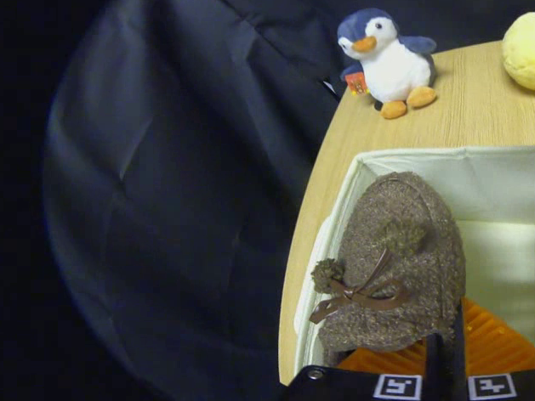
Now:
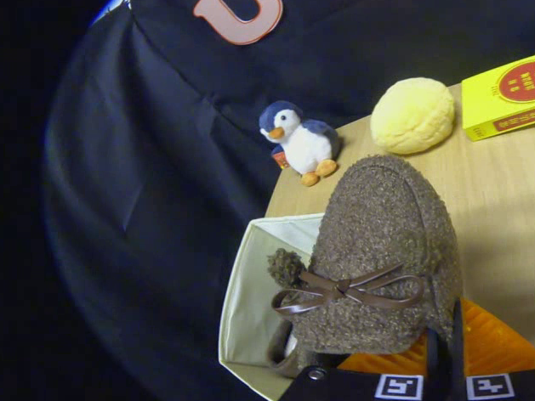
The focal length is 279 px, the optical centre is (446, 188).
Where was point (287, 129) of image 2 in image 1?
[381, 41]
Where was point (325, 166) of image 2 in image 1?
[422, 94]
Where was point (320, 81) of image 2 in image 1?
[407, 3]
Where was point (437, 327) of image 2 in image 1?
on the gripper
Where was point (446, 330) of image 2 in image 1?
on the gripper
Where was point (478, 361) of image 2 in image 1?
on the gripper
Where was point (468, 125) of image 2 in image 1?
out of view
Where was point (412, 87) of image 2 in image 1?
out of view
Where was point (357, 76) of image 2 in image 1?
[459, 2]
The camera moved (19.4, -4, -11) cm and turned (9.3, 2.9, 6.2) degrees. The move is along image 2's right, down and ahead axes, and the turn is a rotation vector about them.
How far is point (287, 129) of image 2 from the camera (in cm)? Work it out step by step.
Match in image 1: (381, 41)
Lens distortion: too large to triangulate
Depth ≈ 51.1 cm
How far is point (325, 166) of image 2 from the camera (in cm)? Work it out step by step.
Match in image 1: (422, 94)
Lens distortion: too large to triangulate
Depth ≈ 58.1 cm
